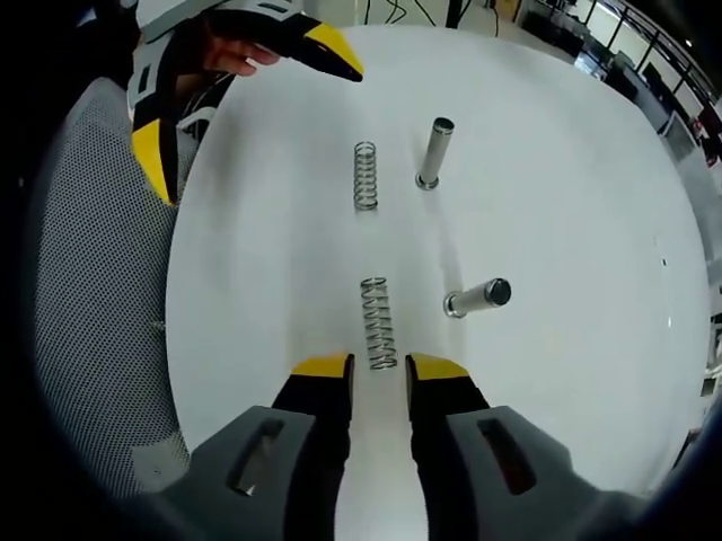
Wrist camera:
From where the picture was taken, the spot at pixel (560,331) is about 13.0 centimeters away.
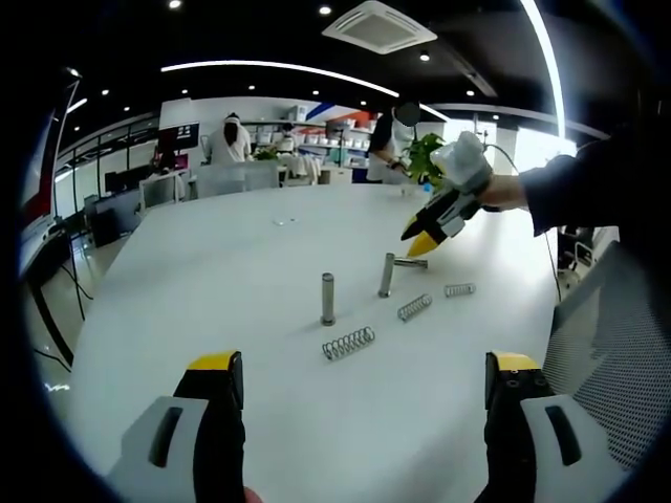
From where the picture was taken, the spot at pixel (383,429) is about 12.7 centimeters away.
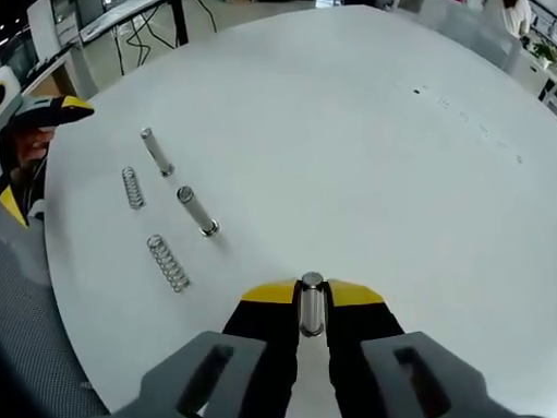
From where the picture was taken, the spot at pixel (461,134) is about 27.6 centimeters away.
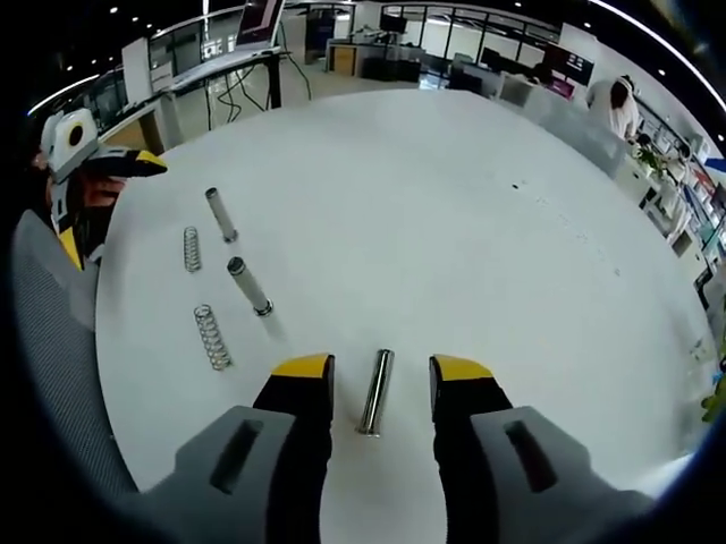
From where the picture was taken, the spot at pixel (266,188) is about 28.0 centimeters away.
